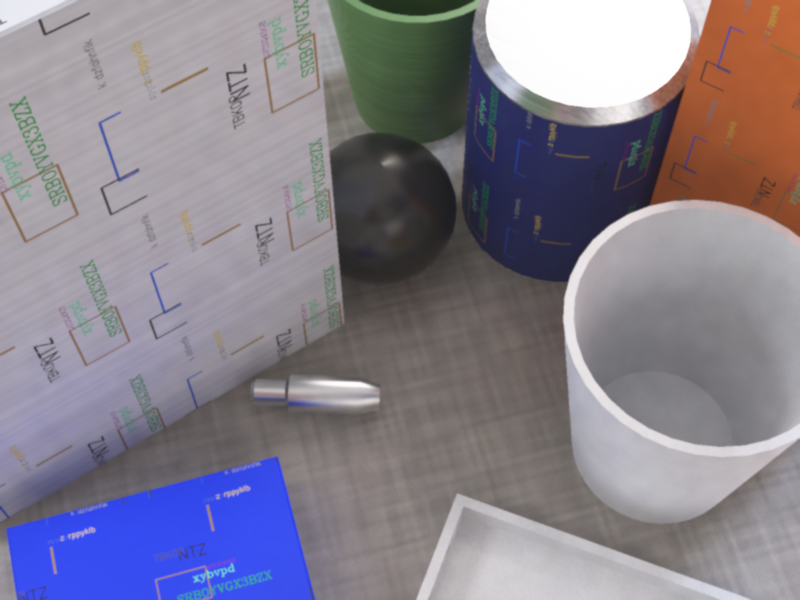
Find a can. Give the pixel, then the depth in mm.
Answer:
(568, 122), 418 mm

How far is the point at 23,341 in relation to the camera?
0.387 meters

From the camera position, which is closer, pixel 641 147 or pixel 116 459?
pixel 641 147

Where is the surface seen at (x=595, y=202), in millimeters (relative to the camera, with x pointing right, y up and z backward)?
(67, 34, -458)

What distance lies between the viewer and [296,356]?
0.498 m

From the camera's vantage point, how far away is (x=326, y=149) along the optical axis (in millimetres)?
402

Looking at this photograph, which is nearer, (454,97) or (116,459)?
(116,459)

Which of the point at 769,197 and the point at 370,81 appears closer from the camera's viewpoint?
the point at 769,197

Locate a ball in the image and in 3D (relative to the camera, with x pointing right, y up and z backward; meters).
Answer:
(389, 208), at (-0.004, 0.032, -0.467)

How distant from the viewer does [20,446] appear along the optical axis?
1.421 ft

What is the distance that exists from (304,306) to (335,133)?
0.333ft

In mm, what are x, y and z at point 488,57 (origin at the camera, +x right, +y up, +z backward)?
(28, 78, -428)

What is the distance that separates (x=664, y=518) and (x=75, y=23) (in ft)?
0.871

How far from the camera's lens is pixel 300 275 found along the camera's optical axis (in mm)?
454

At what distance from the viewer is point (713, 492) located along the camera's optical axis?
1.389ft

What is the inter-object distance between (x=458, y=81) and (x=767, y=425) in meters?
0.172

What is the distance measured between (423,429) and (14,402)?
0.148m

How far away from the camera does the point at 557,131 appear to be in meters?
0.423

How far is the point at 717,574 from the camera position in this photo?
0.458m
